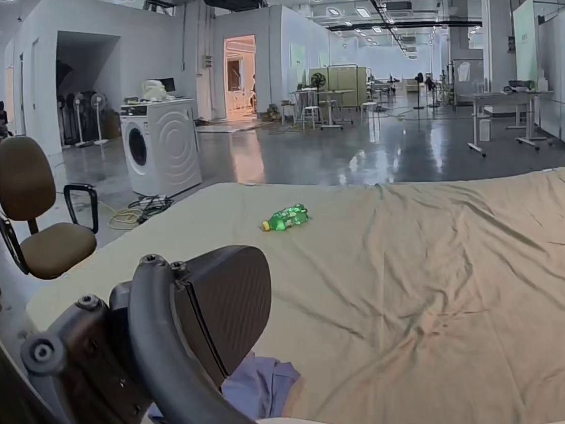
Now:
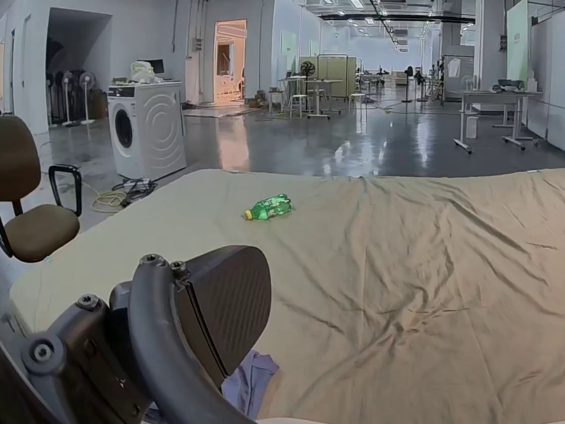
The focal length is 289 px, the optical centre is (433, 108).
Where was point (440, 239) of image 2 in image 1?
[458, 242]
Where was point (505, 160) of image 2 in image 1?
[519, 161]
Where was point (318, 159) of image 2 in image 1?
[333, 169]
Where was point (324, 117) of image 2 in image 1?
[337, 128]
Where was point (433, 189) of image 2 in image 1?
[449, 192]
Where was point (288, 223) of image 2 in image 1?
[306, 232]
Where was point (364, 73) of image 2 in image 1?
[374, 82]
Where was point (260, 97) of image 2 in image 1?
[272, 110]
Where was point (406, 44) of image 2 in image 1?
[415, 51]
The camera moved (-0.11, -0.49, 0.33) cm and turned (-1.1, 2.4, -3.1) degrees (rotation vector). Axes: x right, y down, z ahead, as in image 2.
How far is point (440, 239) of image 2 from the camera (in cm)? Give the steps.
In image 1: (458, 242)
Lens distortion: too large to triangulate
Depth ≈ 74.4 cm
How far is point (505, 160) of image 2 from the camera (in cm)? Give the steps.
In image 1: (519, 161)
Lens distortion: small
Without the rotation = (519, 161) rotated by (1.1, -2.4, 3.1) degrees = (503, 159)
Disparity in x = 503 − 505 = -2 px, too small to triangulate
Depth ≈ 316.0 cm
